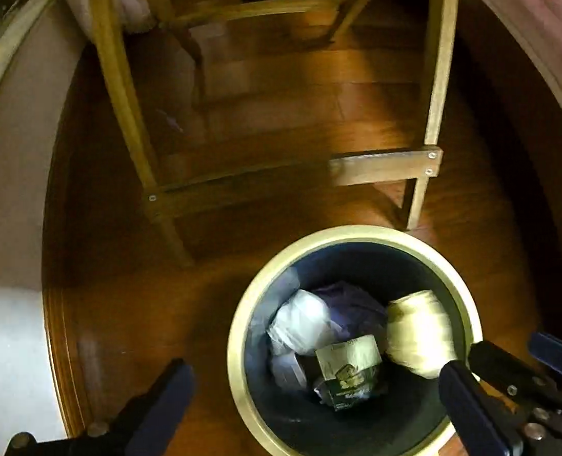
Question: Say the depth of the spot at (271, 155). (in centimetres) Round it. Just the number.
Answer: 59

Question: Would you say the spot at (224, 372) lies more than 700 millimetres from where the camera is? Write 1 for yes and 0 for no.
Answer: 0

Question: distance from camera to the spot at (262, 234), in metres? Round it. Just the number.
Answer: 0.54

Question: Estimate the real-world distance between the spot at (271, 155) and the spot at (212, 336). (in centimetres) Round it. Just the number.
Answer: 35

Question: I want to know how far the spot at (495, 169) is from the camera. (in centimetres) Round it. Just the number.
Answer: 57

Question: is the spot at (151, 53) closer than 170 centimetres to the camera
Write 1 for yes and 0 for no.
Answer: 1

